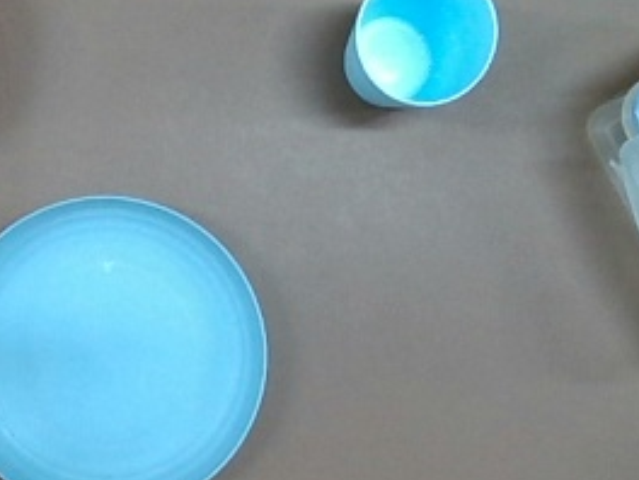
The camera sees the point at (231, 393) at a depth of 59 cm.
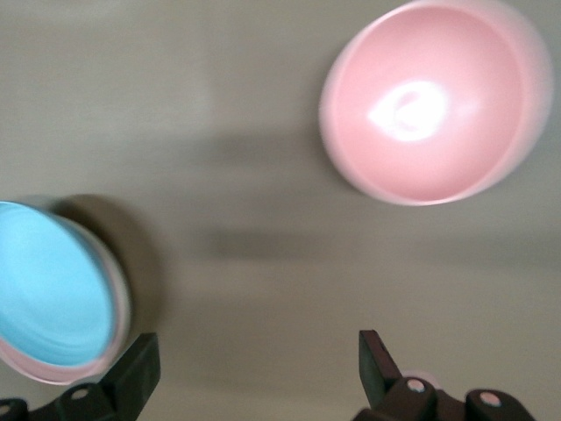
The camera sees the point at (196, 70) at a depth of 31 cm.
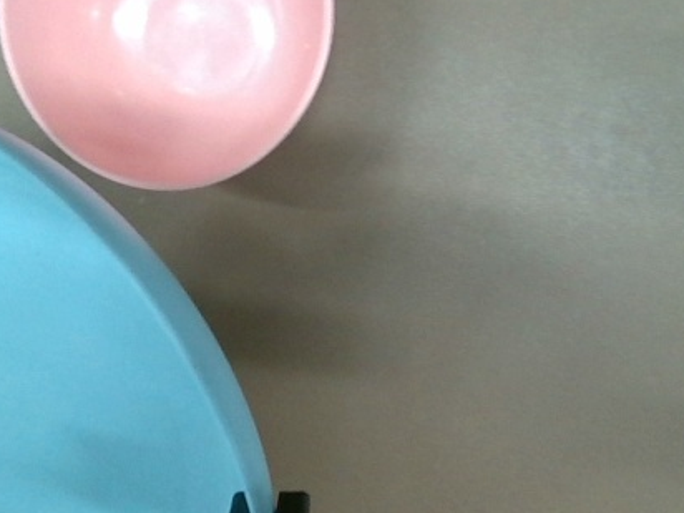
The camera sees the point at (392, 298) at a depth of 32 cm.
